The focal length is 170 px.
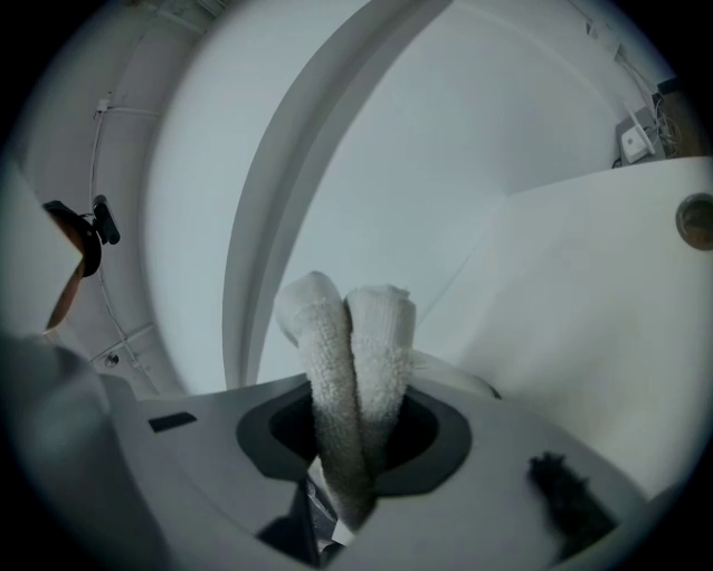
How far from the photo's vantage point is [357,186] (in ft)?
1.534

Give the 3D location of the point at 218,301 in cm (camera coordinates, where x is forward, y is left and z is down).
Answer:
(60.5, 59.1, 6.9)

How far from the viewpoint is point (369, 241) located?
0.517 meters

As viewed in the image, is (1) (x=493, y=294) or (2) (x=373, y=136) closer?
(1) (x=493, y=294)

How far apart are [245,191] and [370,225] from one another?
0.400 m

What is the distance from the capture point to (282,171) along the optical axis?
0.495m

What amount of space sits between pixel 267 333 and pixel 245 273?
347 millimetres

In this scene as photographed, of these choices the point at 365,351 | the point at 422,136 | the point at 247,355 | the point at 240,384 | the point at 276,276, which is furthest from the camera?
the point at 240,384

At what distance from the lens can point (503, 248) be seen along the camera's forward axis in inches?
12.49

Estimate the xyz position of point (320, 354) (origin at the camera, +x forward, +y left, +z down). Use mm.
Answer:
(71, 16, 31)

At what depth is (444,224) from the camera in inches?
17.42

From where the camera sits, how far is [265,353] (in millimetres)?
877

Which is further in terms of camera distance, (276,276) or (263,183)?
(276,276)

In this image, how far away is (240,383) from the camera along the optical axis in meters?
1.109

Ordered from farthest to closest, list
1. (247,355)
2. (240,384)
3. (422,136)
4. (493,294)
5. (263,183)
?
(240,384), (247,355), (263,183), (422,136), (493,294)

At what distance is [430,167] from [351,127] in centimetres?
27.2

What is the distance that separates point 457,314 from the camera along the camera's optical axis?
15.31 inches

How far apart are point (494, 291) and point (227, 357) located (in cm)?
122.5

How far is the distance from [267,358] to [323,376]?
104.3 cm

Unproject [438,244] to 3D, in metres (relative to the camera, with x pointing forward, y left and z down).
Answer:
(0.465, -0.244, -0.123)

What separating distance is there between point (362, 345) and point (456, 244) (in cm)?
50.6

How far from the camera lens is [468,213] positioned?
41.3 cm

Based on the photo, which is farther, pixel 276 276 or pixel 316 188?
pixel 276 276
